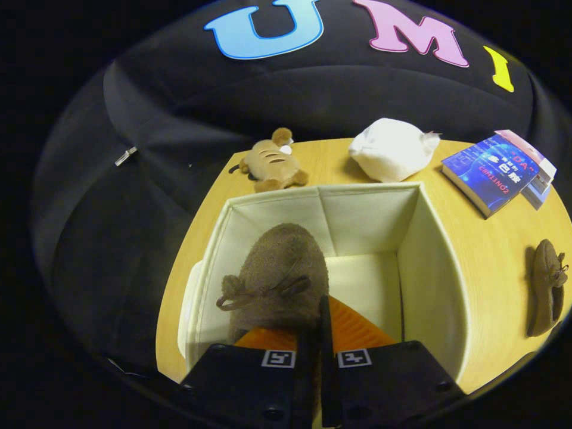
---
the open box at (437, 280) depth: 11.5 cm
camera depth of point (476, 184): 24.3 cm
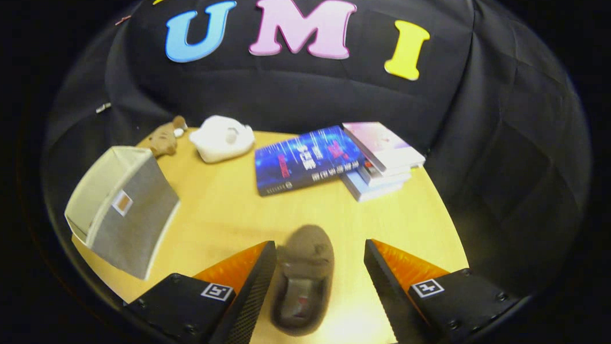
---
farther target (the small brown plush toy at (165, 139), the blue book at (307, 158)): the small brown plush toy
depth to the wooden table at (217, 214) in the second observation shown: 38.9 cm
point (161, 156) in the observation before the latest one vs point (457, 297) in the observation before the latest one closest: point (457, 297) in the observation before the latest one
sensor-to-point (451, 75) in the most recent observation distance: 53.9 cm
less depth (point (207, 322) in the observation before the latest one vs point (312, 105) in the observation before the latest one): point (207, 322) in the observation before the latest one
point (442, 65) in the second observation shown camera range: 51.6 cm
